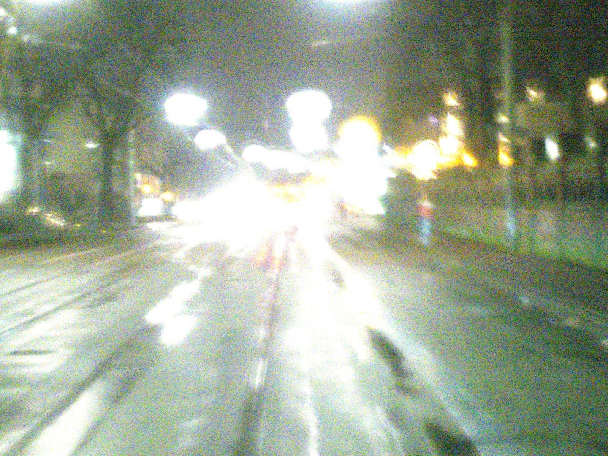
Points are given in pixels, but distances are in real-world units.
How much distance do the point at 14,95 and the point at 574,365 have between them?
31.0 m

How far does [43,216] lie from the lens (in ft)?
159

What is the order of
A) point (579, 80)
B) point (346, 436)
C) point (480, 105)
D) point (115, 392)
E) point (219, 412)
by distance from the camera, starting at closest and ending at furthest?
point (346, 436) < point (219, 412) < point (115, 392) < point (579, 80) < point (480, 105)

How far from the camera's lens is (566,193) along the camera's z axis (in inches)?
1211

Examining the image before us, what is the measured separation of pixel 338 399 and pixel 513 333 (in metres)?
6.14

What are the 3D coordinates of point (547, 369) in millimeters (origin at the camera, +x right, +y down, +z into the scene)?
(2190, 1269, 11756)

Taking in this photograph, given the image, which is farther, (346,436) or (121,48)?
(121,48)

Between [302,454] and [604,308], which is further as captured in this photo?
[604,308]

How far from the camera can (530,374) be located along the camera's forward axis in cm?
1145

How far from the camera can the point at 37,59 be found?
151 feet

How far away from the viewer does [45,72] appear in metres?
48.3

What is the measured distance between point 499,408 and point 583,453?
4.87 ft

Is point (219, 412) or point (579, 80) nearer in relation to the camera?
point (219, 412)

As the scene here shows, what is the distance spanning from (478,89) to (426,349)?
1961 inches

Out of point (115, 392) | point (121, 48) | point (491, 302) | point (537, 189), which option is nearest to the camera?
point (115, 392)

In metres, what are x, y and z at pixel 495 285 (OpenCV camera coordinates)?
(3.24, 0.98, 22.09)

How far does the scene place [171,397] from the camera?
9.87 metres

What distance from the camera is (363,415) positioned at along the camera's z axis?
30.1ft

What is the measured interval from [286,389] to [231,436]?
2.12m

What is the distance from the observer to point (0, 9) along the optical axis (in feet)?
131

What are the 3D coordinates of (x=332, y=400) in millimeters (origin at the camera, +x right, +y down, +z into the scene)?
(214, 1288, 9776)

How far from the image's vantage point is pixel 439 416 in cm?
925

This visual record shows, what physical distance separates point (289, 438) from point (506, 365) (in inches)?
160
